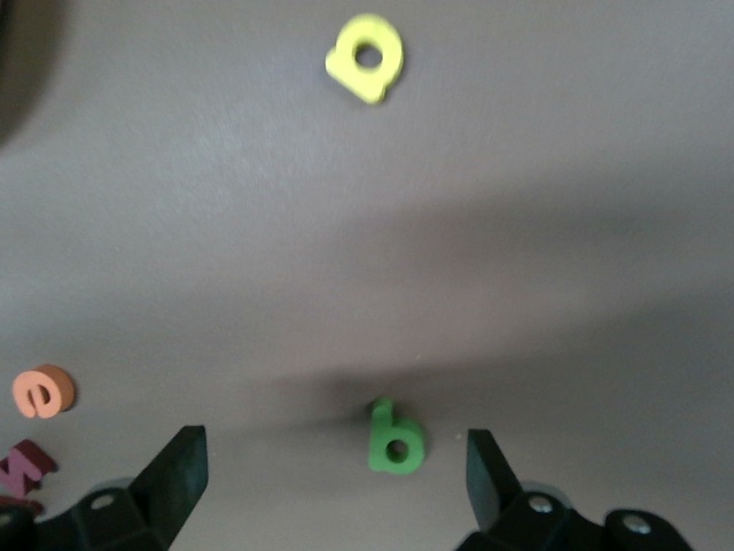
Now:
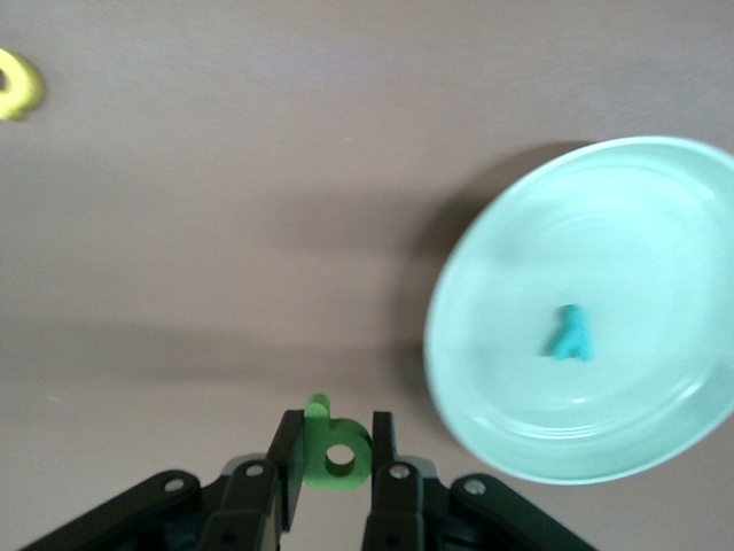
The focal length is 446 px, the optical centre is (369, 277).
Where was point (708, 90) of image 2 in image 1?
out of view
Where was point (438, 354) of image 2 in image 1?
out of view
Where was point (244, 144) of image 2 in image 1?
[657, 29]
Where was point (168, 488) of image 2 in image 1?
on the gripper
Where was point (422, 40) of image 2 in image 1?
out of view
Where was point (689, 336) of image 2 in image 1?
out of view
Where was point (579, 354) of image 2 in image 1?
out of view
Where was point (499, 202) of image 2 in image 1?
out of view
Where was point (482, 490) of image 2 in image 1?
on the gripper
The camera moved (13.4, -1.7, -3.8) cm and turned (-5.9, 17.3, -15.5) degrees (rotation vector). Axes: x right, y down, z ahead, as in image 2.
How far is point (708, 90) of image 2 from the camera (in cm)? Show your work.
Match in image 1: out of view, so can't triangulate
Depth ≈ 22.5 cm
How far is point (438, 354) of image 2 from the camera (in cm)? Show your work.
Match in image 1: out of view, so can't triangulate
Depth ≈ 23.3 cm
